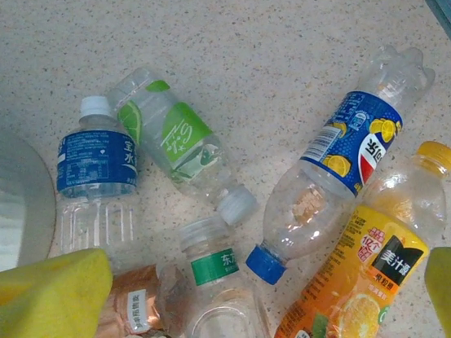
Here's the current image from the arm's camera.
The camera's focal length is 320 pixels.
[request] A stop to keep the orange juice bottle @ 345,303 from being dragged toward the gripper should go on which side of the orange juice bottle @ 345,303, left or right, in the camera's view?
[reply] Left
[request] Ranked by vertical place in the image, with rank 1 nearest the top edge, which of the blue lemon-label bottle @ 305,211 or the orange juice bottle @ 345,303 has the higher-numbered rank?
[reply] The orange juice bottle
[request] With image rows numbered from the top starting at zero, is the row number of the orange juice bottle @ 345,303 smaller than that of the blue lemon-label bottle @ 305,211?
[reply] No
